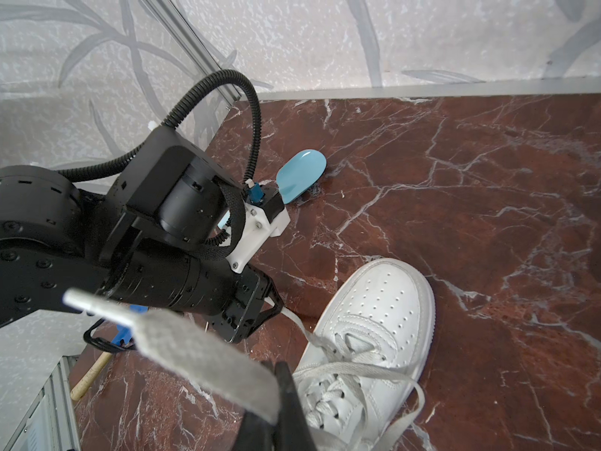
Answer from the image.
(1) Looking at this photo, what's the depth of the spot at pixel 402,415 (metres)? Leave out the unit.
Solution: 0.237
(2) Looking at this photo, what's the depth of the spot at pixel 466,347 (metres)? Leave out the unit.
Solution: 0.241
(3) Looking at this photo, what's the depth of the spot at pixel 378,365 (metres)? Leave out the unit.
Solution: 0.201
